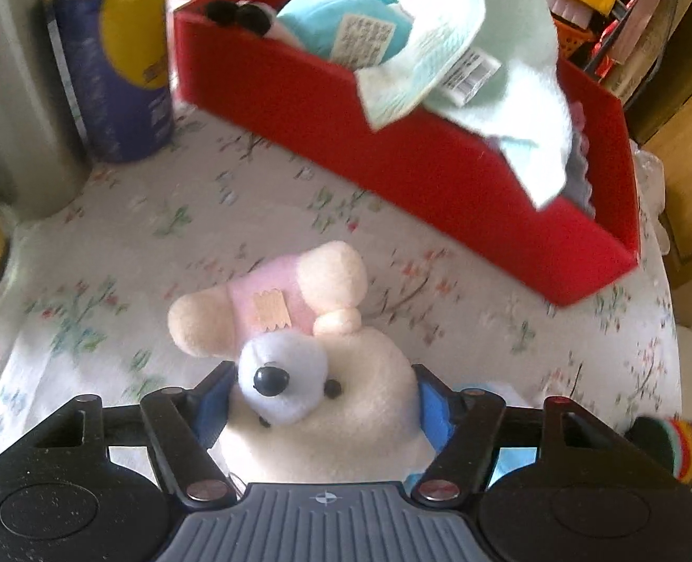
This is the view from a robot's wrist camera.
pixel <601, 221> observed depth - 20.8 centimeters
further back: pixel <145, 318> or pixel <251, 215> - pixel <251, 215>
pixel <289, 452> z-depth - 10.2 centimeters
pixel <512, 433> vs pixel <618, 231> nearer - pixel <512, 433>
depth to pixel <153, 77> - 15.2 centimeters
